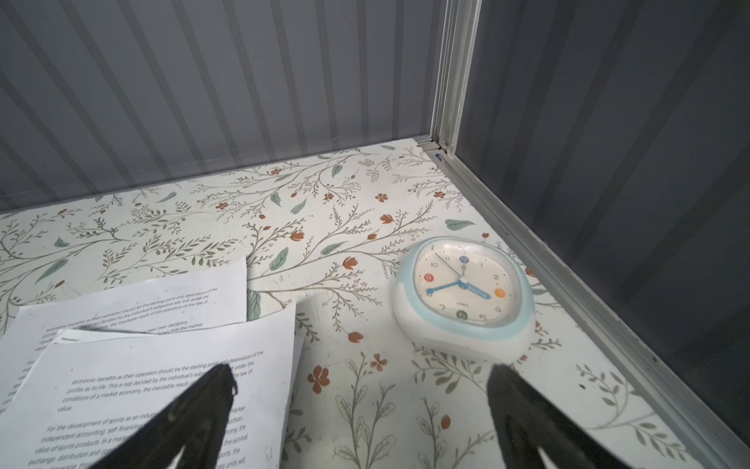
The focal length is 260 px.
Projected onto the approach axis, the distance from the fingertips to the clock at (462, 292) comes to 4 inches.
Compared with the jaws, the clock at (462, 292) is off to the right.
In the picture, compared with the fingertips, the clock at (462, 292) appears higher.
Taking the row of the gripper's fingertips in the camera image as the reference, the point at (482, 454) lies below it.
